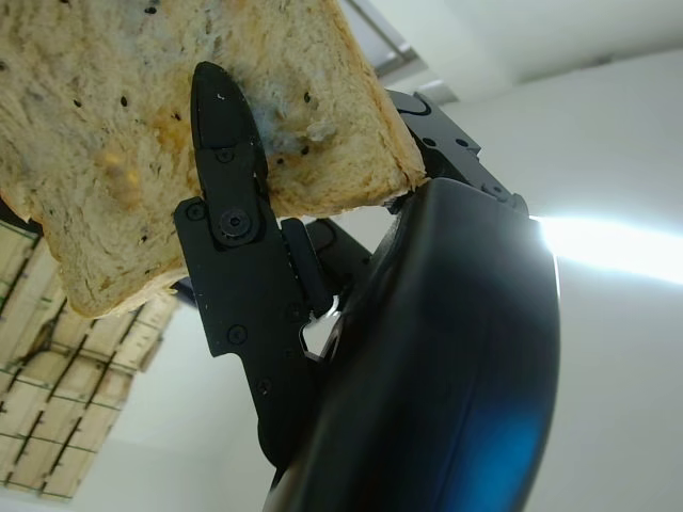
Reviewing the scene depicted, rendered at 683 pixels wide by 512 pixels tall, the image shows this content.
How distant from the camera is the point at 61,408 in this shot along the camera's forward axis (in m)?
2.67

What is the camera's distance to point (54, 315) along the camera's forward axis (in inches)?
104.64

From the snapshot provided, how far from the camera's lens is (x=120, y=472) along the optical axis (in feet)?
10.13

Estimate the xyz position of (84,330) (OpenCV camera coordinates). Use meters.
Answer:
(-2.246, 0.706, 2.894)

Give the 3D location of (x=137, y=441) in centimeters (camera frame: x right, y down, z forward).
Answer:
(-195.4, 188.9, 318.5)

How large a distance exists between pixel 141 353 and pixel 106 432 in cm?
71.1

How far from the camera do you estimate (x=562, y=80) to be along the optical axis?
271.6 centimetres

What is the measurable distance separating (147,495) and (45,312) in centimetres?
198.2

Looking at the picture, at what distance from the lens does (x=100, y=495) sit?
113.67 inches

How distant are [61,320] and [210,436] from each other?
1.85 m

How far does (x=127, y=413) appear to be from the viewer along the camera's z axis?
3.12 meters

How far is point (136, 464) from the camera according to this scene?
3194 mm

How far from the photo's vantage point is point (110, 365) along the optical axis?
9.952 ft

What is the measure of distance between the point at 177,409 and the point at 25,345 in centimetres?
144.2

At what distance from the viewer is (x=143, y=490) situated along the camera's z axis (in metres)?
3.05

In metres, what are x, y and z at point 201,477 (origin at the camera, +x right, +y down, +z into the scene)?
(-1.373, 2.353, 3.335)
